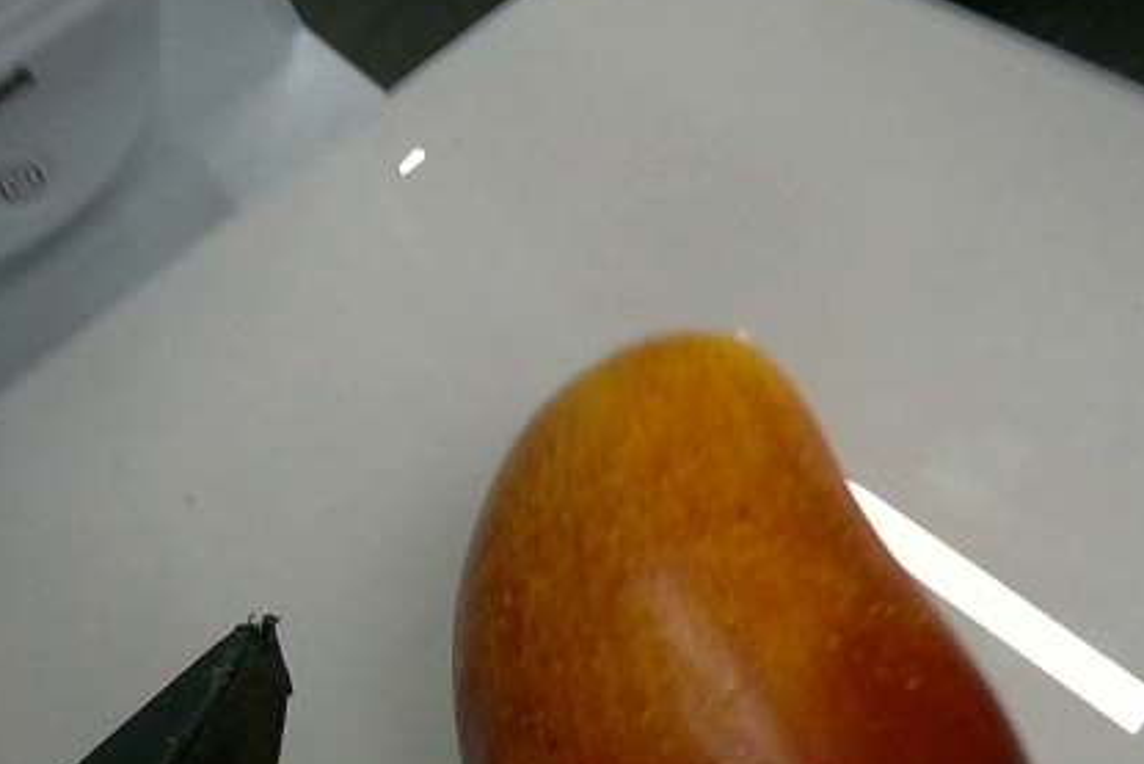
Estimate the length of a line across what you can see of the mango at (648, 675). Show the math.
Real size: about 5.9 cm
Edge pixels: (456, 675), (977, 675)
Size in pixels = 977 - 456 = 521 px
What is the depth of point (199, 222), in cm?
30.0
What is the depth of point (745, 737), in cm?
10.8
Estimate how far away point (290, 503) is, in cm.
20.9
